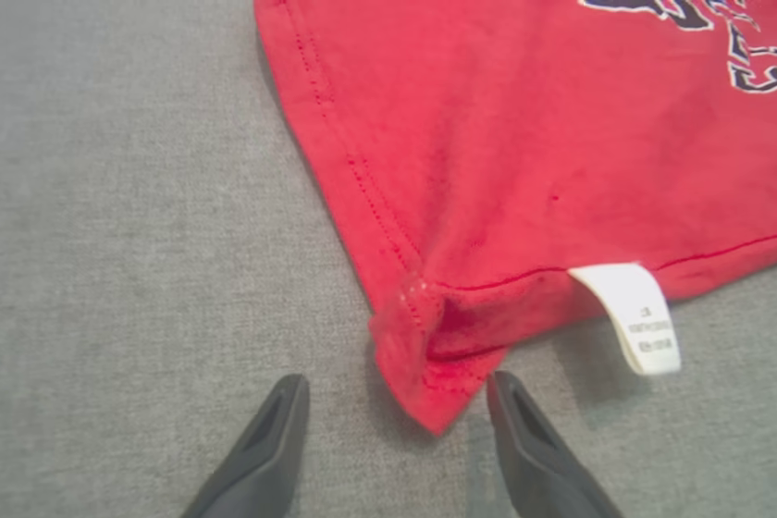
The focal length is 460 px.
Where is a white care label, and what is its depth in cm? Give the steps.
Pixel: (622, 283)
Opposite edges: (604, 264), (674, 371)
Span in the image = sqrt((674 - 604)^2 + (371 - 264)^2) = 128 px
Physical span ≈ 3.0 cm
Distance from the camera = focal length * physical span / span in the image = 460 * 3.0 / 128 = 10.8 cm
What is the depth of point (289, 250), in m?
0.13
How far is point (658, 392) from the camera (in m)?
0.12
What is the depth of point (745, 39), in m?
0.23
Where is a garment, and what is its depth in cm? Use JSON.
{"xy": [675, 135], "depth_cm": 16.8}
